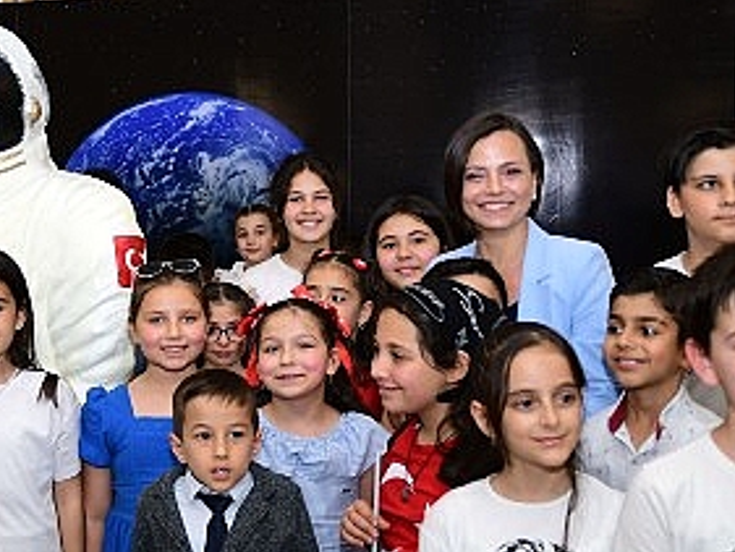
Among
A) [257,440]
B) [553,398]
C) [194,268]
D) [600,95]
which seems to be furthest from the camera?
[600,95]

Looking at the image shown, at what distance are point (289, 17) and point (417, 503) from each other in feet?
7.80

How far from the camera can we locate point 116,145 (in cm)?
442

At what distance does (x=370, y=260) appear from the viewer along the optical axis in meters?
3.65

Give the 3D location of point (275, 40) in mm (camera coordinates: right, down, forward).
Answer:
(-306, -781, 4395)

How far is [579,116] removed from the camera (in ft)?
13.6

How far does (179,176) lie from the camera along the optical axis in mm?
4298

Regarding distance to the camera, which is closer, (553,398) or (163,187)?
(553,398)

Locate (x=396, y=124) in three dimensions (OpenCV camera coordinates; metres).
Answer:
(0.09, -0.49, 4.31)

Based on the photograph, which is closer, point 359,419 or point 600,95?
point 359,419

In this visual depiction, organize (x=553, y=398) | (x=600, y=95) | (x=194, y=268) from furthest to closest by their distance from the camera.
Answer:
(x=600, y=95) → (x=194, y=268) → (x=553, y=398)

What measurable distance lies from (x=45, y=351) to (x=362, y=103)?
1512mm

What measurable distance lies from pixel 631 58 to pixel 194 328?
1.86 m

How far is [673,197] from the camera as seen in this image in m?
3.09

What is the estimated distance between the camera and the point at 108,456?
2835mm

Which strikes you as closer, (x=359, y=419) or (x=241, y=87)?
(x=359, y=419)

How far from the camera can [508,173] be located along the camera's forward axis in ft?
10.3

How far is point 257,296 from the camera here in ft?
11.7

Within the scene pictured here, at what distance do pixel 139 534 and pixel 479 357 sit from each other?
2.39ft

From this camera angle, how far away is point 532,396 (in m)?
2.12

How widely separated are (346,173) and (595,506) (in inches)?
92.3

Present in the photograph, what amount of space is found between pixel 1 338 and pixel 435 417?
38.0 inches

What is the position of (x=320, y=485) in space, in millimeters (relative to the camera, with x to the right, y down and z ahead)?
(-95, 423, 2657)
